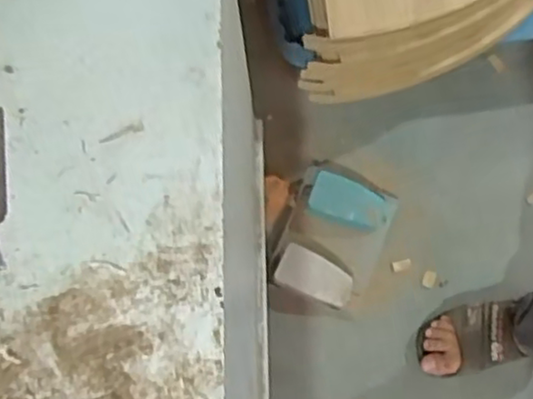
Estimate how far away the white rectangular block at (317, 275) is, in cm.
104.1
